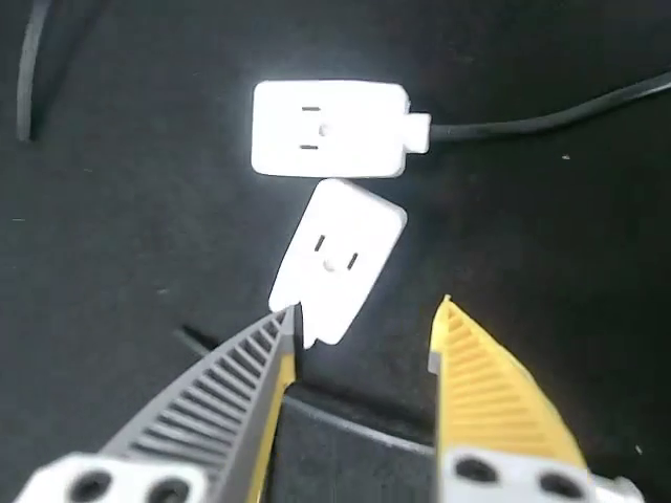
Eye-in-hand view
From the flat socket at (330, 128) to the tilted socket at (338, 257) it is 4 centimeters.
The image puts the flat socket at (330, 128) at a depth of 15 centimeters.
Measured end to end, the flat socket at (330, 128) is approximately 6 centimeters.
